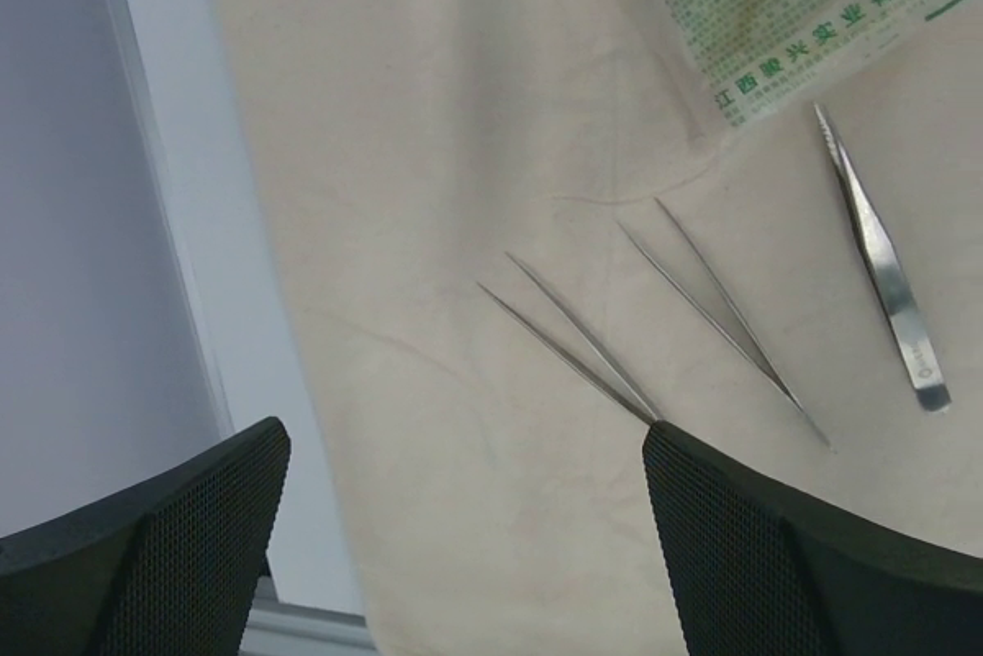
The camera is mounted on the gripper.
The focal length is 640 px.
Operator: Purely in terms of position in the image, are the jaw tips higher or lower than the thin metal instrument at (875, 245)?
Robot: Lower
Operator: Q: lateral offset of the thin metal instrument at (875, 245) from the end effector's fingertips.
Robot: Right 14.6 centimeters
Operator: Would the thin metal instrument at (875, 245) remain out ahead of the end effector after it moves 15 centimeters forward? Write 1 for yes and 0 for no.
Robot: 0
